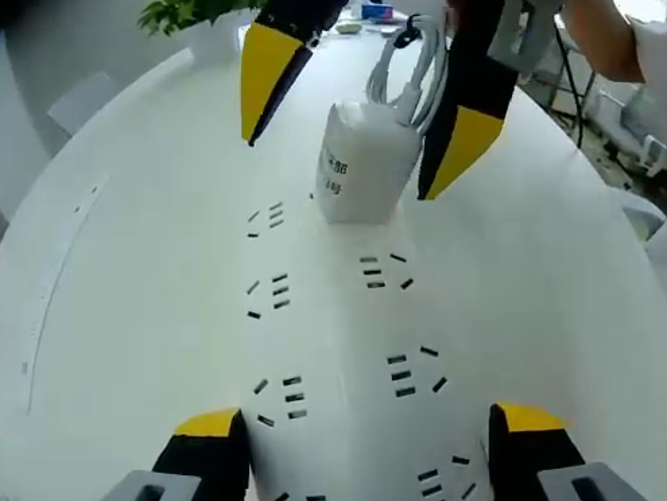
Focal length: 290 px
From the camera's viewpoint, the farther of the surface at column 572, row 120 and the surface at column 485, row 305 is the surface at column 572, row 120.
In camera coordinates, the surface at column 466, row 148 has a depth of 0.097 metres.
The distance between the lens and the surface at column 252, row 119 is 0.098 metres.
In this image, the depth of the surface at column 127, row 278 is roughly 0.175 metres.
As far as I can tell, the surface at column 181, row 336 is 0.143 metres from the camera.
In the real scene, the surface at column 181, row 336 and the surface at column 127, row 278 are separated by 0.081 metres, point to point.
